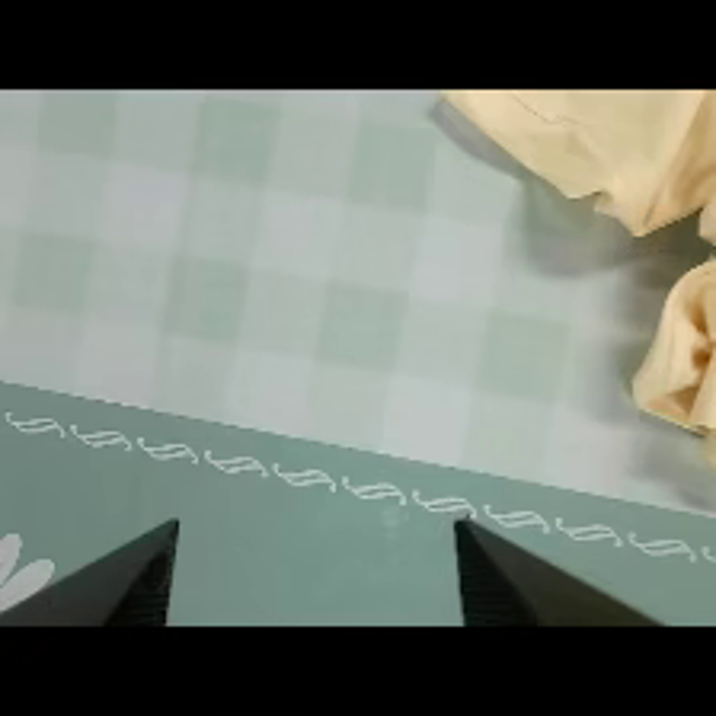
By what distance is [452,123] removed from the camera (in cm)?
36.6

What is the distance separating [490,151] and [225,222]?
0.452 feet

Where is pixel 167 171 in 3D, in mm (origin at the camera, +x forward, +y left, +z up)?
(377, 74, 117)

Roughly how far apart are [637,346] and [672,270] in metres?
0.041

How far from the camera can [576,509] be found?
1.212 feet

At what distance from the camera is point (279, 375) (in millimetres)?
377

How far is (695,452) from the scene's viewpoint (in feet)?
1.194

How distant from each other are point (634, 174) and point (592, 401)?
0.113 meters

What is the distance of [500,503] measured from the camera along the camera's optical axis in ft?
1.219

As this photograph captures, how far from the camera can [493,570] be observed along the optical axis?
0.546ft

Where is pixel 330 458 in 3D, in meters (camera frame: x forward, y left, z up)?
(0.377, -0.010, -0.031)

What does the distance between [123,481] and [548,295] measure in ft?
0.779

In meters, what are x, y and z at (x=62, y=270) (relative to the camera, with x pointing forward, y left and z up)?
(0.383, 0.130, 0.067)

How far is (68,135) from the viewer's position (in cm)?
38.0

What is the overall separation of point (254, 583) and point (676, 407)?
0.740ft

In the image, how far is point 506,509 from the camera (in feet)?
1.219

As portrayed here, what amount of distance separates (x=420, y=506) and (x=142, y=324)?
0.172 metres

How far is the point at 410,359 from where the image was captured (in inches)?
14.66
